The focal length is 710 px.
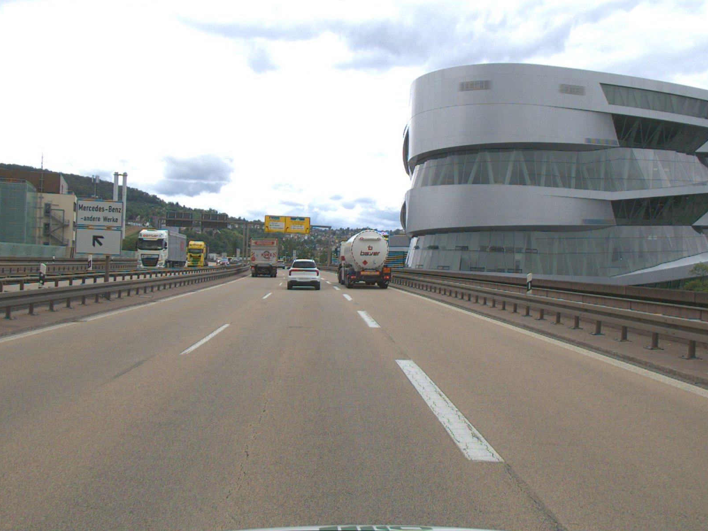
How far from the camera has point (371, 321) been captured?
62.1 ft

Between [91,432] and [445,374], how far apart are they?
5.29 m

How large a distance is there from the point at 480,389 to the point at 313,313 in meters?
13.1

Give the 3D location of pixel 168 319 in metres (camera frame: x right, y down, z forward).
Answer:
(-4.84, 1.35, 18.55)

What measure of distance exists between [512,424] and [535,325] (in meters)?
11.0

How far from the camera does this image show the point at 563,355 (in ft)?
41.3

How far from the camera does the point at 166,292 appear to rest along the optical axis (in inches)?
1232

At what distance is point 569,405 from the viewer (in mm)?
8082

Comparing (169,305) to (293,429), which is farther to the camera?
(169,305)

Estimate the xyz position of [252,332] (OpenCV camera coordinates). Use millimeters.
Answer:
(-2213, 1387, 15594)

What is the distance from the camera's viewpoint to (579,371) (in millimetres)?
10666

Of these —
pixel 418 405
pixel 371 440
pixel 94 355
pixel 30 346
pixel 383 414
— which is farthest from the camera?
pixel 30 346

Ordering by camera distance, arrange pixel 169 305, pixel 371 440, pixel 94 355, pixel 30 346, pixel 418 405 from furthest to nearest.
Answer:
pixel 169 305 > pixel 30 346 > pixel 94 355 > pixel 418 405 > pixel 371 440

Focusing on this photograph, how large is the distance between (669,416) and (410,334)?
336 inches

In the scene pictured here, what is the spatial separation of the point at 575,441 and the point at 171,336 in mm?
9886

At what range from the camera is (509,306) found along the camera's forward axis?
2502cm

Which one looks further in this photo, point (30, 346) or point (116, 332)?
point (116, 332)

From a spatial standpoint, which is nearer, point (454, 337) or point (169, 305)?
point (454, 337)

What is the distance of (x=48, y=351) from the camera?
11765 millimetres

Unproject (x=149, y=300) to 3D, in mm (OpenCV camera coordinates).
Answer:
(-7485, 1227, 26056)

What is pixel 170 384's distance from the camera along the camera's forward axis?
8883mm

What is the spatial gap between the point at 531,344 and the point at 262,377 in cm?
660

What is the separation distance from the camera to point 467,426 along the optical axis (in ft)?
22.6
